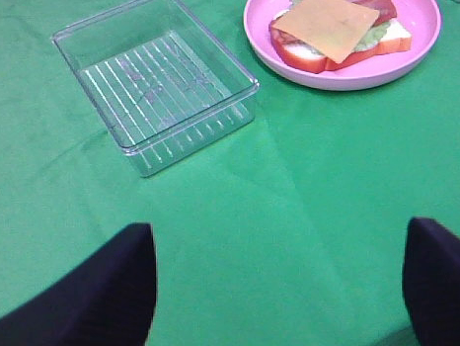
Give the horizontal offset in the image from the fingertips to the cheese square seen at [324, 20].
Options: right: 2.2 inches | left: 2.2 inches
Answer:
right: 2.2 inches
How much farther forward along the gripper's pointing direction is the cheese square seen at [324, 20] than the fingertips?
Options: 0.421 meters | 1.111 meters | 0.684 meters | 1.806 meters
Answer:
0.421 meters
